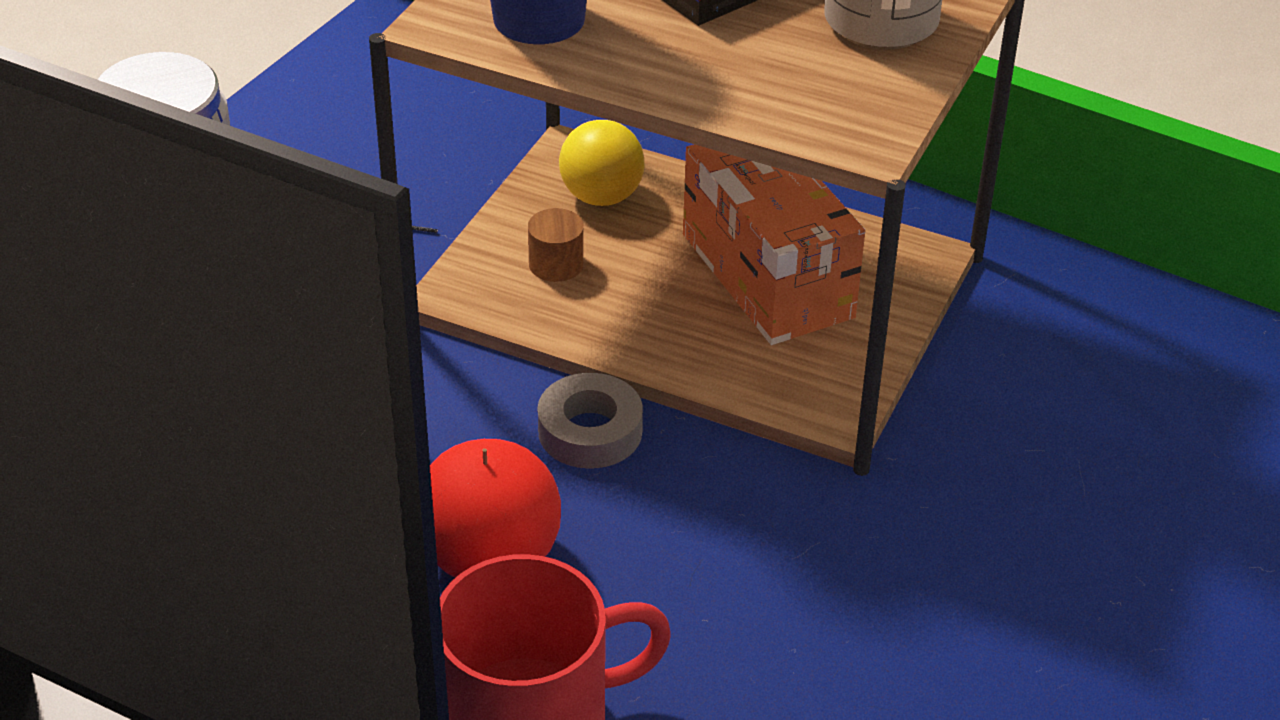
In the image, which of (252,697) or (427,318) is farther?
(427,318)

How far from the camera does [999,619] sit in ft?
3.78

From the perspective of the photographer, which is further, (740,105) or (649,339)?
(649,339)

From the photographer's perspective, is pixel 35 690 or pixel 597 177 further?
pixel 597 177

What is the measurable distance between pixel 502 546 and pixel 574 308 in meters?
0.24

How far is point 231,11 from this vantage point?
3183 millimetres

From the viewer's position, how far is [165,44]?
311.5 centimetres

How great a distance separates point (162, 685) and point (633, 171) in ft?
1.76

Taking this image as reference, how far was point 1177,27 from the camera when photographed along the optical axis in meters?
3.19

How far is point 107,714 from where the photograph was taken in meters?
1.08

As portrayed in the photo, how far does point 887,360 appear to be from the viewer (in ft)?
4.24

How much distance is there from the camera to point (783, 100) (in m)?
1.15

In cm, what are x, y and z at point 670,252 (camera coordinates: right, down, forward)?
(2.0, -7.0, 136.5)

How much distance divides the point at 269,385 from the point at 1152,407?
67.6cm

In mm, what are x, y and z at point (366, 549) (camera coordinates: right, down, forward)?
(-106, 73, 812)

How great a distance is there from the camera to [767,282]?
4.184 feet

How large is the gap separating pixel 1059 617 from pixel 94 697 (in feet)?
1.69
